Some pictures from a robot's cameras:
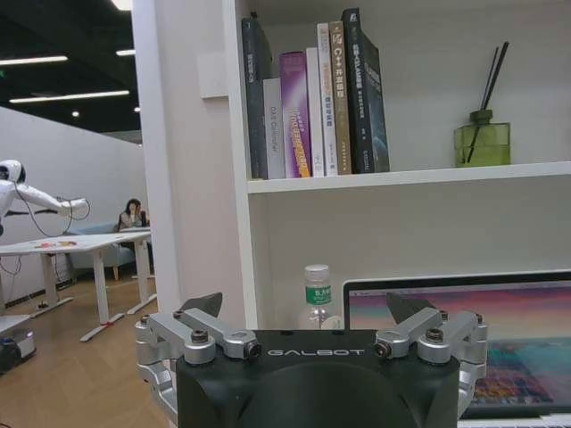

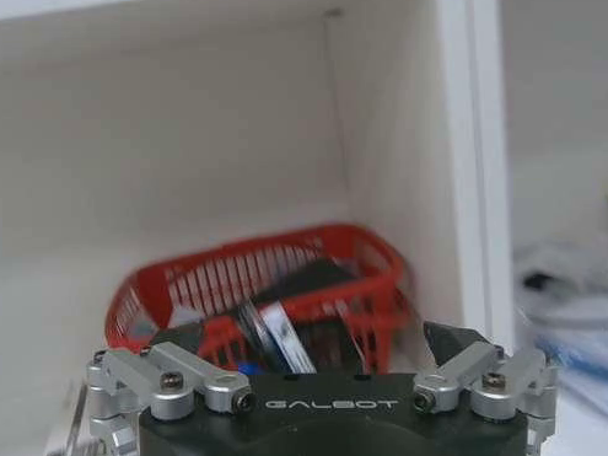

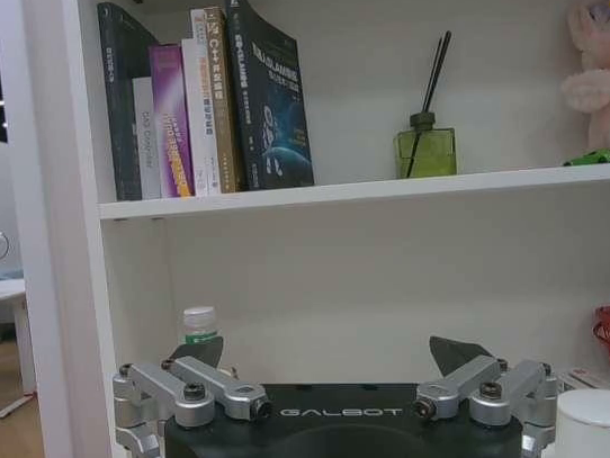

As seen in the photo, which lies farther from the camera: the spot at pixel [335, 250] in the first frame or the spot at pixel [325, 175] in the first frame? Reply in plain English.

Of the spot at pixel [335, 250] in the first frame and the spot at pixel [325, 175] in the first frame, the more remote from the camera is the spot at pixel [335, 250] in the first frame.

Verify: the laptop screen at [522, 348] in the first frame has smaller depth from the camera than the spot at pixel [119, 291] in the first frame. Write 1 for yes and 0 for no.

1

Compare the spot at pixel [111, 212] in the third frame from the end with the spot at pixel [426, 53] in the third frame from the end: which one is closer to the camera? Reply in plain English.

Between the spot at pixel [111, 212] in the third frame from the end and the spot at pixel [426, 53] in the third frame from the end, the one closer to the camera is the spot at pixel [426, 53] in the third frame from the end.

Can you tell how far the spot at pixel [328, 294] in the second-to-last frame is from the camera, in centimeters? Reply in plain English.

The estimated depth of the spot at pixel [328, 294] in the second-to-last frame from the camera is 36.7 cm.

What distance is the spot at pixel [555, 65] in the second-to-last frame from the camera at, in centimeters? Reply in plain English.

The camera depth at the spot at pixel [555, 65] in the second-to-last frame is 56.0 cm.

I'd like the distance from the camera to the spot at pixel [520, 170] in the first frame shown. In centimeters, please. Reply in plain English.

Measured from the camera, the spot at pixel [520, 170] in the first frame shown is 40.9 cm away.

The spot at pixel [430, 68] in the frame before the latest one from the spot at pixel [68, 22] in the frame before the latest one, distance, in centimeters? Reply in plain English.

The 3D distance between the spot at pixel [430, 68] in the frame before the latest one and the spot at pixel [68, 22] in the frame before the latest one comes to 21.5 cm.

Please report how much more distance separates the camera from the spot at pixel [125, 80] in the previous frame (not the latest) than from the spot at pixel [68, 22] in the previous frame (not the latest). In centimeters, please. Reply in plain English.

From the camera, the spot at pixel [125, 80] in the previous frame (not the latest) is more distant than the spot at pixel [68, 22] in the previous frame (not the latest) by 19.4 cm.

